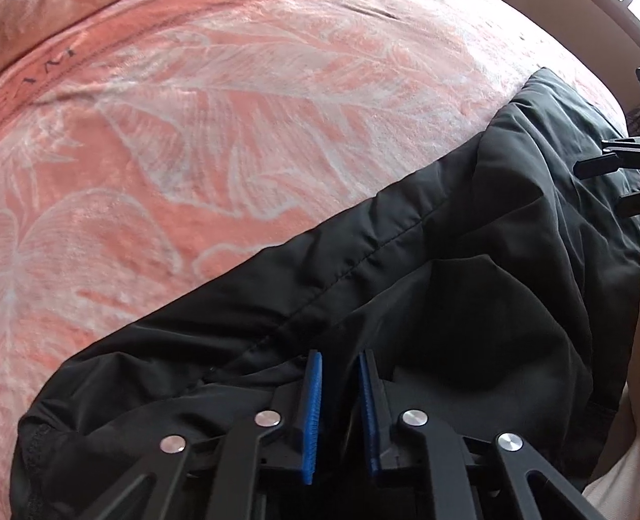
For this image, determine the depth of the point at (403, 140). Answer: The depth is 20.0 centimetres.
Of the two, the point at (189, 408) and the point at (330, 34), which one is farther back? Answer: I think the point at (330, 34).
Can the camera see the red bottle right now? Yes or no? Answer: no
